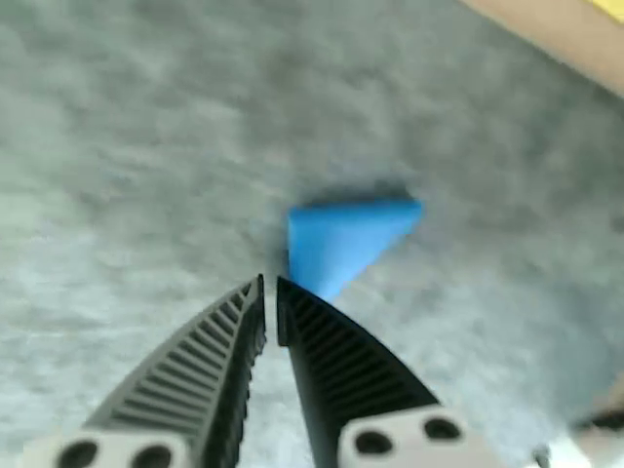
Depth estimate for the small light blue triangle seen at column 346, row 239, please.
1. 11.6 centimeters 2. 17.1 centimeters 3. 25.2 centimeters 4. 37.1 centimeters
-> 1.
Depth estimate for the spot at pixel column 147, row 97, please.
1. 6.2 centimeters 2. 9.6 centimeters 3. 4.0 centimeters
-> 2.
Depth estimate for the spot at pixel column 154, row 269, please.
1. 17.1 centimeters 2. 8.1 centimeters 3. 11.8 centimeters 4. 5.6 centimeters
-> 3.
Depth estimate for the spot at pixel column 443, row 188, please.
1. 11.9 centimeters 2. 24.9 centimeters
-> 1.
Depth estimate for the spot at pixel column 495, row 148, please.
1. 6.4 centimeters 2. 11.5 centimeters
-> 2.
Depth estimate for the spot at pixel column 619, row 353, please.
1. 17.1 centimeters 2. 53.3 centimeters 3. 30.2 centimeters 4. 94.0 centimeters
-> 1.
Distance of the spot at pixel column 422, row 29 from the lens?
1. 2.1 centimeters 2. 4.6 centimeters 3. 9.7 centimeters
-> 3.
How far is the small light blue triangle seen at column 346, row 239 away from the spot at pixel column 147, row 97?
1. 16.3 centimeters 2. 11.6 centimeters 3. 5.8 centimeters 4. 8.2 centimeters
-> 3.
